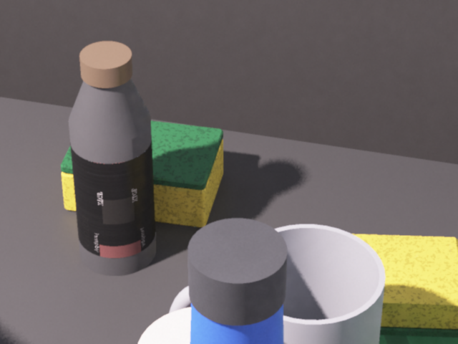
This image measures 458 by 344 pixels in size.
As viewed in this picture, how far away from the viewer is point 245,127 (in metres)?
1.270

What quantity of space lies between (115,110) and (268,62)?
46.2cm

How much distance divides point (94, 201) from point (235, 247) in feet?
1.358

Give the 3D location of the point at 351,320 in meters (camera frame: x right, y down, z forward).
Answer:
(0.062, 0.075, 0.672)

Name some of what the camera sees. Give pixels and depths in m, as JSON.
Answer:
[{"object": "bottle", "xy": [112, 164], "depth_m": 0.788}]

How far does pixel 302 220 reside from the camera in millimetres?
886

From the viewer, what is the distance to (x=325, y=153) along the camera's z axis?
0.945 metres

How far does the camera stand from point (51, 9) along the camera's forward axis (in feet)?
4.083

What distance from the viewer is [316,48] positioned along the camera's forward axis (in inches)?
47.19

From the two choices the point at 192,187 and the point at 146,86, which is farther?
the point at 146,86

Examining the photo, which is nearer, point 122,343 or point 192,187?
point 122,343

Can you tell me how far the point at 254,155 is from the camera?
3.095 ft

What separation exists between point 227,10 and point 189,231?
37.1 cm

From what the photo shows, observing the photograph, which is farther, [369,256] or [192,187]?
[192,187]

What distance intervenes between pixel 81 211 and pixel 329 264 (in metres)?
0.171

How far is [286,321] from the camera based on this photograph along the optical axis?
0.668 meters

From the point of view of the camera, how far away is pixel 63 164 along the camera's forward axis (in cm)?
87.1

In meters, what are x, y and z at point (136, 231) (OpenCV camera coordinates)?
(-0.057, 0.036, 0.825)
